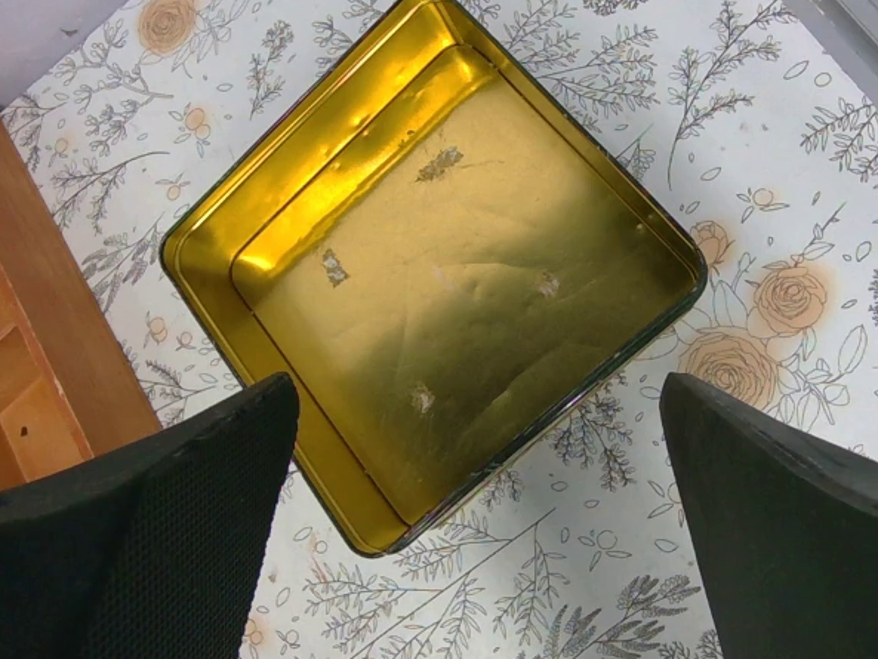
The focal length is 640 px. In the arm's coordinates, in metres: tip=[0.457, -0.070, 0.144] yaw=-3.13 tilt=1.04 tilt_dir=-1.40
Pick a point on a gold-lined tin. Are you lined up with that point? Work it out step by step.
Gold-lined tin: at (428, 258)
Where the gripper would land if lowered straight down: (566, 395)
Error right in the picture ≈ -0.062 m
Error up in the picture ≈ 0.065 m
Picture right, in the arm's axes = (cos(yaw), sin(yaw)) = (cos(-3.13), sin(-3.13)) = (-1.000, -0.012)
Picture up, in the arm's axes = (-sin(yaw), cos(yaw)) = (0.012, -1.000)
Move = error right × picture right + error up × picture up = -0.062 × (-1.000, -0.012) + 0.065 × (0.012, -1.000) = (0.063, -0.064) m
Target = tip + move = (0.457, -0.070) + (0.063, -0.064) = (0.520, -0.134) m
Length of the move = √(0.063² + (-0.064)²) = 0.090 m
Lined up (within 0.02 m)? 0.090 ≥ 0.02, so no
